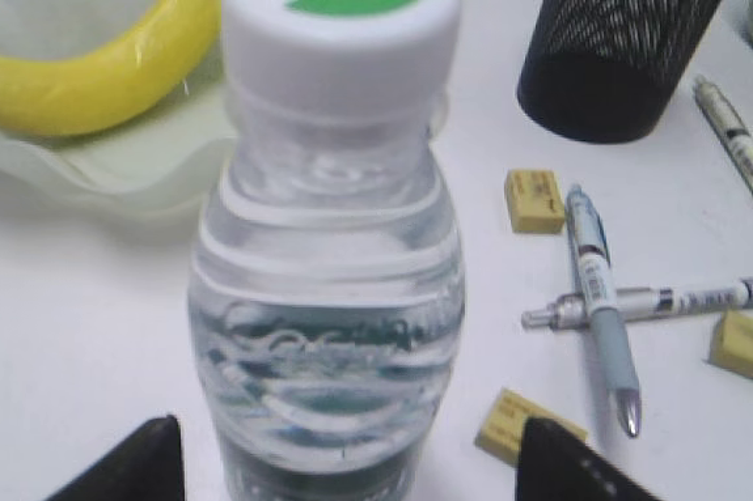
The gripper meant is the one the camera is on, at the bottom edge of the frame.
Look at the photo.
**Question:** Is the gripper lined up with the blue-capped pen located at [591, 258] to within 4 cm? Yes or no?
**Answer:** No.

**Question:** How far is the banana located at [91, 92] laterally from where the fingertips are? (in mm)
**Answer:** The lateral offset of the banana located at [91, 92] from the gripper fingertips is 119 mm to the left.

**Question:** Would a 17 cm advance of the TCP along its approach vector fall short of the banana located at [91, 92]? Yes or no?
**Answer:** Yes.

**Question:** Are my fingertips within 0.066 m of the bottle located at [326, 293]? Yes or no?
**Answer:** Yes.

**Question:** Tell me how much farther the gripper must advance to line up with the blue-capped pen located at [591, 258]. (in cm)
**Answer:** To be level with the blue-capped pen located at [591, 258], the gripper must still advance 15.1 cm.

